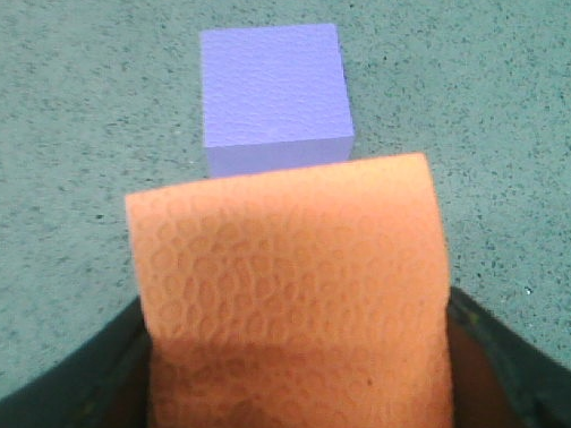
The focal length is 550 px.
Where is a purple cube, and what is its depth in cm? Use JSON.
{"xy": [273, 82], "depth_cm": 23.2}
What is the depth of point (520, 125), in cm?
29.9
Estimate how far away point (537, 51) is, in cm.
32.2
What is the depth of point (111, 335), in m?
0.093
